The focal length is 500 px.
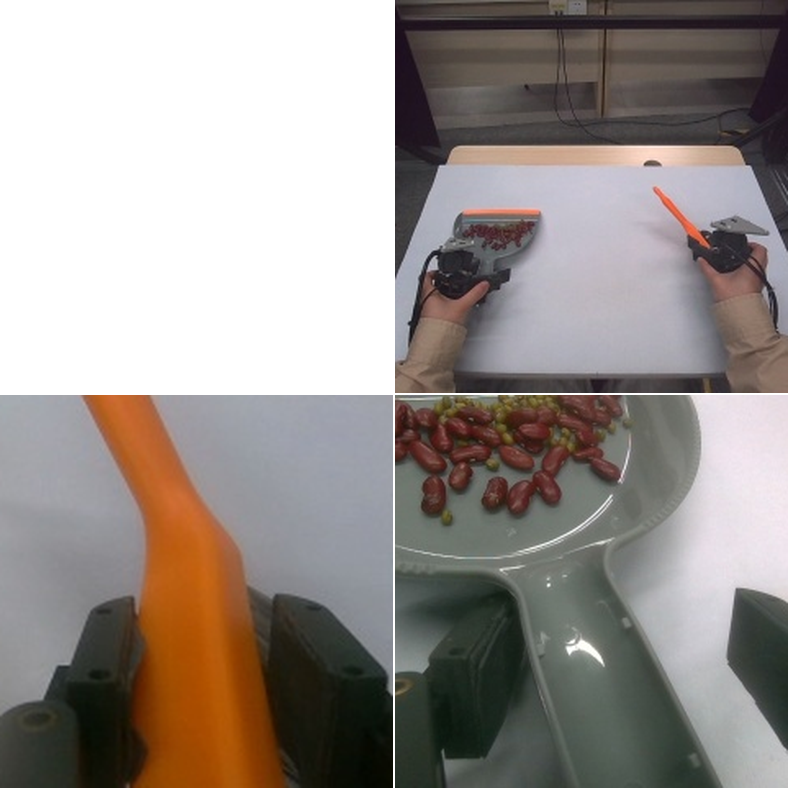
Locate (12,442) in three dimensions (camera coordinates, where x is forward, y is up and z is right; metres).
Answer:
(0.233, 0.071, -0.087)

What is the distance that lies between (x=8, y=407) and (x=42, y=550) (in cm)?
10.7

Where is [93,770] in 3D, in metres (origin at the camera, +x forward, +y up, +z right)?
(0.073, -0.027, -0.015)

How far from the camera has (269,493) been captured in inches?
8.61

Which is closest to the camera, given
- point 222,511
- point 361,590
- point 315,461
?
point 361,590

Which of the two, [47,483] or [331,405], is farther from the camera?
[331,405]

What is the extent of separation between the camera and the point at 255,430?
0.812 feet

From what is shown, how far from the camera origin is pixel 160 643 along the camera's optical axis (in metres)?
0.10

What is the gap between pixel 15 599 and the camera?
0.572 ft

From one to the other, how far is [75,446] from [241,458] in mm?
77

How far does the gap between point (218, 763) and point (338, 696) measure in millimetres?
21

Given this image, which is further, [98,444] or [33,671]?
[98,444]

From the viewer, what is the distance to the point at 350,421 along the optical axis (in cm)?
25.5

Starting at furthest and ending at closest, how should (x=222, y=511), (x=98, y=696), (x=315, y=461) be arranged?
(x=315, y=461) > (x=222, y=511) > (x=98, y=696)

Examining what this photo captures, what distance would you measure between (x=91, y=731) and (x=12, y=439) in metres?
0.20

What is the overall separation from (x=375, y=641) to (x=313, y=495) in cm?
7.4

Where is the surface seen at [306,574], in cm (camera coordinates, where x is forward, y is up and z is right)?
(19.0, 0.6, 4.0)

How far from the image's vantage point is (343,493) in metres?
0.22

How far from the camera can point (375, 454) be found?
23.9 centimetres

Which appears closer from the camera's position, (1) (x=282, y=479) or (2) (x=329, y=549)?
(2) (x=329, y=549)

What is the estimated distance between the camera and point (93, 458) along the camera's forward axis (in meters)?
0.23

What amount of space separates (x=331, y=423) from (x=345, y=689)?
0.687ft

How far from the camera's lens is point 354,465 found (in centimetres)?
23.3
